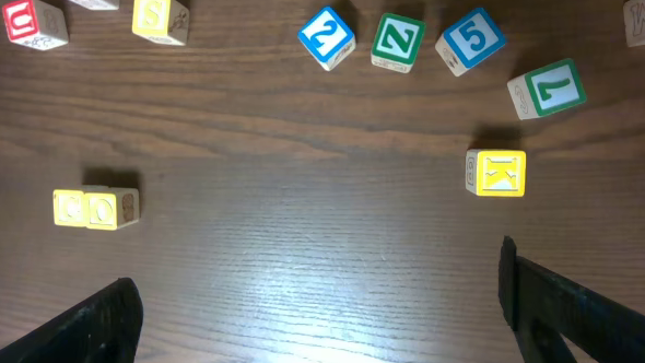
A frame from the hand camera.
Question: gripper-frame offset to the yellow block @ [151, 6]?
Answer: Go 12.1 cm to the left, 7.2 cm up and 22.0 cm forward.

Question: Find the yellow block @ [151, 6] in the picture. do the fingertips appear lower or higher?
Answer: The fingertips are lower in the picture.

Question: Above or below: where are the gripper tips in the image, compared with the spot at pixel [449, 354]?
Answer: The gripper tips appear above the spot at pixel [449, 354] in the image.

